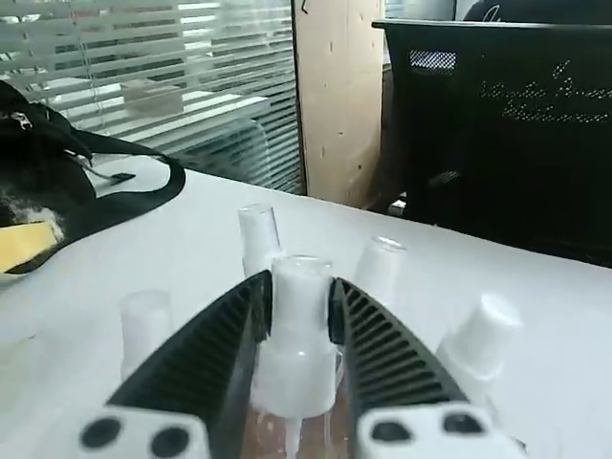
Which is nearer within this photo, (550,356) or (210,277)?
(550,356)

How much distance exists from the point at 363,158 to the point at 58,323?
3.241ft

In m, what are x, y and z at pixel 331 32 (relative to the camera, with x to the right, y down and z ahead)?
(0.071, -0.438, 0.993)

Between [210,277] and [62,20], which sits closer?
[210,277]

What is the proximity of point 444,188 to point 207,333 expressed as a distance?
500 millimetres

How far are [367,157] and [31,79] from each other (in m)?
0.872

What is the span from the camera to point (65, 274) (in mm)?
462

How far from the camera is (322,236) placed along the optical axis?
48.7 cm

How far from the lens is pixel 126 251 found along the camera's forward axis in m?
0.498

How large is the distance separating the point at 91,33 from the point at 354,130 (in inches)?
27.24

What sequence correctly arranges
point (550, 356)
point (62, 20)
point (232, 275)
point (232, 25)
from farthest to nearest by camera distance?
point (232, 25) > point (62, 20) > point (232, 275) > point (550, 356)

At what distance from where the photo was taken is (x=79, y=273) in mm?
465

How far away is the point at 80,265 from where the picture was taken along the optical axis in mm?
478

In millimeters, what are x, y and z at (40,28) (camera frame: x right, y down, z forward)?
(-361, -273, 604)

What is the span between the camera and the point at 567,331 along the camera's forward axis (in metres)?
0.331

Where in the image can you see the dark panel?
(555,100)

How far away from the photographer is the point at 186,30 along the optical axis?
0.810 meters

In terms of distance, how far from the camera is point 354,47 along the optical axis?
1085mm
